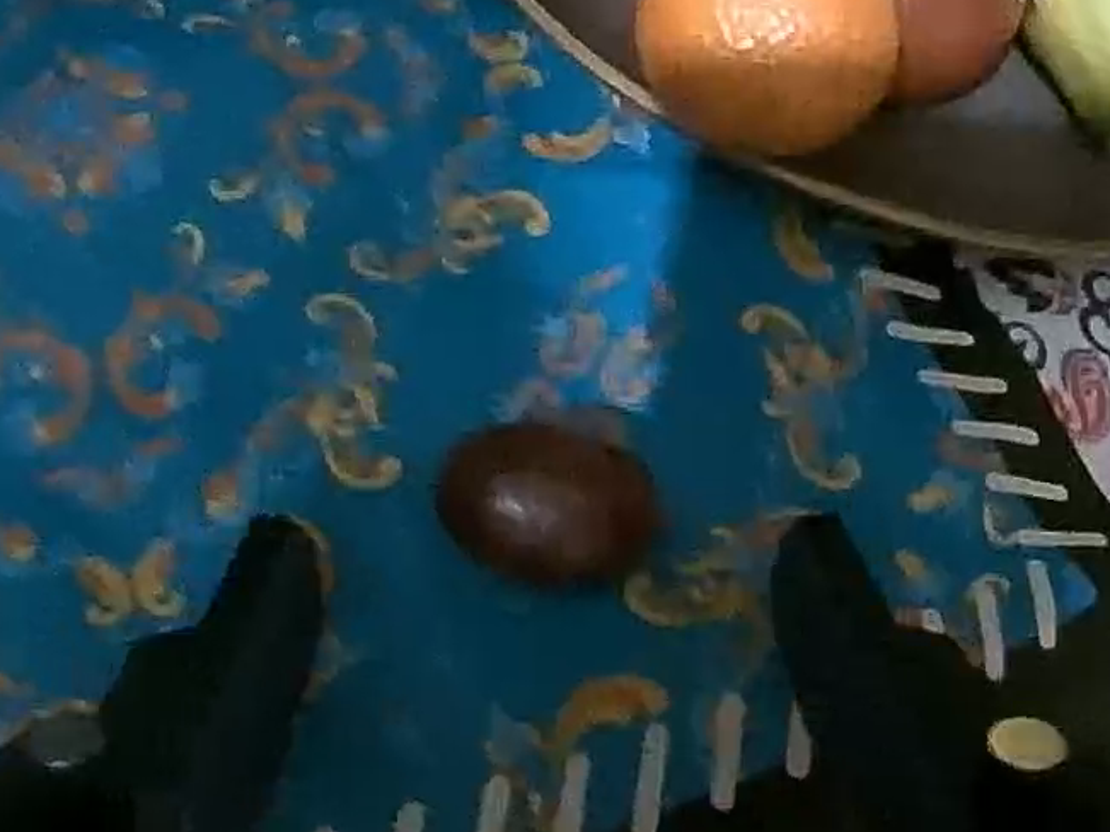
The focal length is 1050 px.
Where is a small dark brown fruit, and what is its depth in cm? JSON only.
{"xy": [553, 508], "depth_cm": 12.3}
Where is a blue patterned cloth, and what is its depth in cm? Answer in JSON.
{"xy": [108, 162], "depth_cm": 15.7}
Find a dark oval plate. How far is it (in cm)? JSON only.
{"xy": [998, 169], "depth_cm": 17.1}
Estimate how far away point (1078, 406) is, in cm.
15.5
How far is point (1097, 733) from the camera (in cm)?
11.7
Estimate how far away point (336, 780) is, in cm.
11.0
